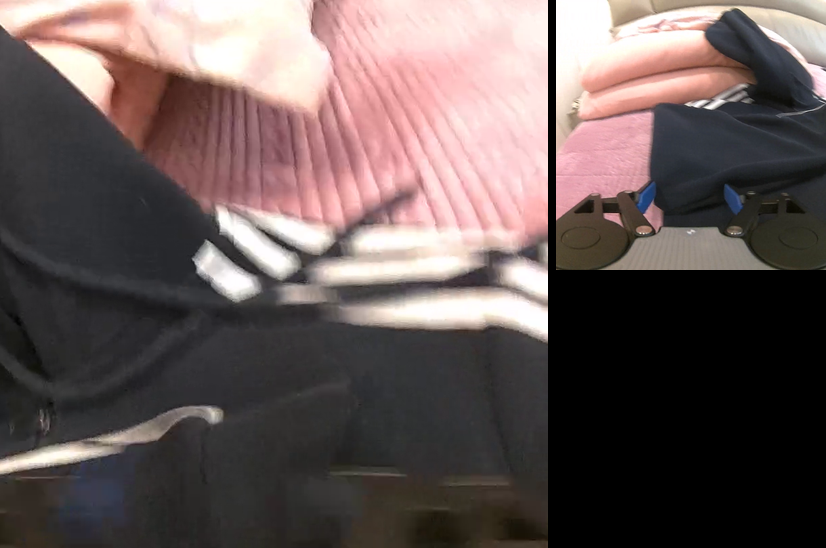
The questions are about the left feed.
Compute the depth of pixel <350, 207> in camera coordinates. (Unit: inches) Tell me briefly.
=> Pixel <350, 207> sits about 9.6 in away.
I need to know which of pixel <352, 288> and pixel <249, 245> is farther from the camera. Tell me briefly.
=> The more distant is pixel <249, 245>.
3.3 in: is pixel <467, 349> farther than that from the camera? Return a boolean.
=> True
